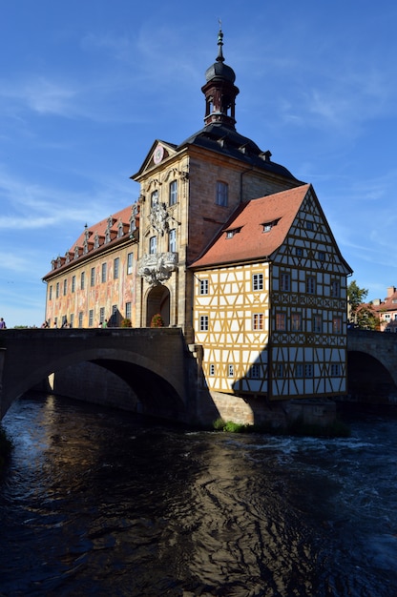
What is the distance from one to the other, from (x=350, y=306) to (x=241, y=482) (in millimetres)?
39456

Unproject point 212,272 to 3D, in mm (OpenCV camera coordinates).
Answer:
(726, -1377, 24938)

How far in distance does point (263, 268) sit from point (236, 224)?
537 cm

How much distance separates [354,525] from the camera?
1221 centimetres

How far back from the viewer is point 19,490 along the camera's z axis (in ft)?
48.5

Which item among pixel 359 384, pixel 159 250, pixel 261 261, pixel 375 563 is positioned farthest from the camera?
pixel 359 384

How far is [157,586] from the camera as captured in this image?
30.2 feet

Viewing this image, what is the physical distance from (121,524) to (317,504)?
18.3 feet

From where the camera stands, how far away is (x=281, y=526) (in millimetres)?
12102

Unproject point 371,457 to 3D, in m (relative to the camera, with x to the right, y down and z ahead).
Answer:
(6.97, 6.39, 19.12)

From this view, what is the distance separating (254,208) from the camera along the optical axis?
27.0 m

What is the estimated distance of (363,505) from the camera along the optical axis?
13633mm

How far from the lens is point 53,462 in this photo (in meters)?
18.2

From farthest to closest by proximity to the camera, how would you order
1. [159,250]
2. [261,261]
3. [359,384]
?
[359,384]
[159,250]
[261,261]

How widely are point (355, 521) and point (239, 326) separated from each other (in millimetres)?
11692

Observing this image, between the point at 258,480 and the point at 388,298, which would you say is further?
the point at 388,298

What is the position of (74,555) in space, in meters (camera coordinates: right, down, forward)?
(-2.71, 5.65, 10.44)

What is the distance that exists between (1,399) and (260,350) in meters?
11.1

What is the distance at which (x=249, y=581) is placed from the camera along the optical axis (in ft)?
30.9

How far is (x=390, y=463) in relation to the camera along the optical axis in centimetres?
1833

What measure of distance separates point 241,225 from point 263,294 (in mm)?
5503

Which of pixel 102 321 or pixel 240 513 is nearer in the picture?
pixel 240 513

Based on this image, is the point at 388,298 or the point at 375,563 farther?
the point at 388,298
